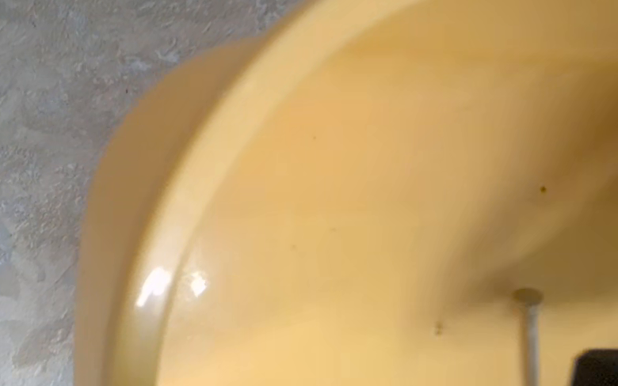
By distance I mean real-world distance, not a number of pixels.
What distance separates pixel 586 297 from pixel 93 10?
199 mm

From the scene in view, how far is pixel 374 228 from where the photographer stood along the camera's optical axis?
16.7cm

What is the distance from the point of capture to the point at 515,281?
0.670 ft

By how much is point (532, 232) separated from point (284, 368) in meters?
0.09

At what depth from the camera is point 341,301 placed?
6.60 inches

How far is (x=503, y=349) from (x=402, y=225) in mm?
65

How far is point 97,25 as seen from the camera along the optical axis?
19.8 centimetres

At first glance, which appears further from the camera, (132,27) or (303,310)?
(132,27)

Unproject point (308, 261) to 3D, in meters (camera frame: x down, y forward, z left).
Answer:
(0.018, 0.157, 0.001)

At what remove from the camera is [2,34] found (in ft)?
0.62

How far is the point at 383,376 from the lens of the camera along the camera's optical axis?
183mm

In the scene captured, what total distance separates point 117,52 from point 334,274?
0.11m

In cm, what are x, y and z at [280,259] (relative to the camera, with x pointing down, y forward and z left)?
(1.7, 15.1, 0.8)

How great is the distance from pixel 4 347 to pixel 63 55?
112mm

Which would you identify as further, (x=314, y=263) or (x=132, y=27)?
(x=132, y=27)

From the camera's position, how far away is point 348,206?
6.27 inches

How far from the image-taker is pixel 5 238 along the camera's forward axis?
18.6cm

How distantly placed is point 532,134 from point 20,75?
0.568ft

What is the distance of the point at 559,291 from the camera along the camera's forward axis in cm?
21.5

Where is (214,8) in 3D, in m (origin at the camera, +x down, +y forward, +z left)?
(-0.067, 0.211, 0.037)
